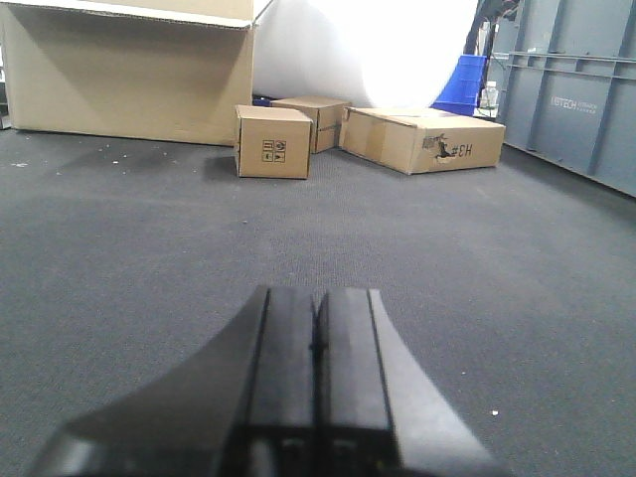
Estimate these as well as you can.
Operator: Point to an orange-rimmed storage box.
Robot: I can't tell, because I don't see any orange-rimmed storage box.
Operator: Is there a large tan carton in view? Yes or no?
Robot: yes
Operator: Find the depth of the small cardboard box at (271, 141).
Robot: 30.3 in
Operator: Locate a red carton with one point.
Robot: I don't see any red carton in this image.
